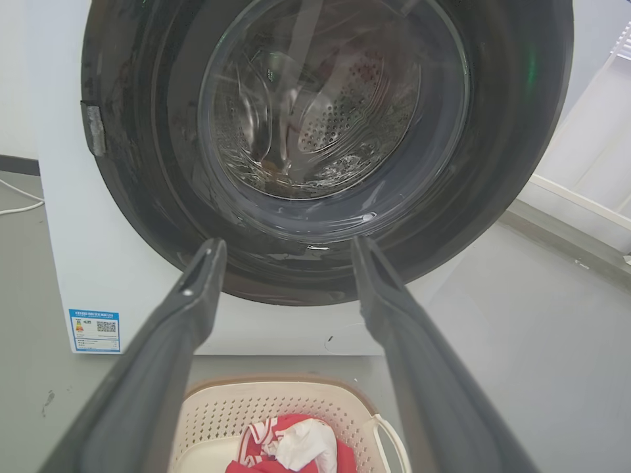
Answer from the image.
> How far into the scene is the surface at (447, 114), counting from the camera?
A) 386 millimeters
B) 195 millimeters
A)
> How far into the scene is the surface at (578, 380), counting from the camera?
A) 899 millimeters
B) 4246 millimeters
C) 1954 millimeters
A)
> How far into the scene is the surface at (587, 67), counting from the camera?
A) 395 millimeters
B) 865 millimeters
A)
> How far into the scene is the surface at (439, 185), counting from the camera?
A) 2686 millimeters
B) 1457 millimeters
C) 428 millimeters
D) 790 millimeters
C)
> How far into the scene is the surface at (510, 56), counting from the camera?
A) 754 millimeters
B) 498 millimeters
C) 328 millimeters
C)
> How far into the scene is the surface at (144, 109), counting from the camera?
A) 290 millimeters
B) 408 millimeters
C) 207 millimeters
A)
> distance from the surface at (548, 244) to the surface at (510, 56)?
A) 1590 millimeters
B) 789 millimeters
C) 2257 millimeters
D) 1120 millimeters
A)
> what is distance of the surface at (548, 244) to the camera
A) 769 millimeters
B) 1109 millimeters
C) 1598 millimeters
C)
